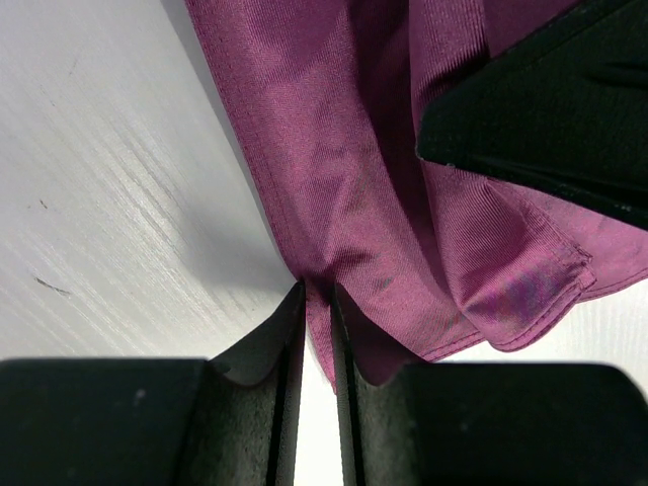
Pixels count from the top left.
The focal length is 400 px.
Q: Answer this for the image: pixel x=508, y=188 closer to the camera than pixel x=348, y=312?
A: no
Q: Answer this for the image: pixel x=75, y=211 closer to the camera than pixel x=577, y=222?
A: yes
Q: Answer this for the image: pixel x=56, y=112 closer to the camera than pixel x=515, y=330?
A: yes
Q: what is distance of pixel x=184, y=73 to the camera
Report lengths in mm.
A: about 109 mm
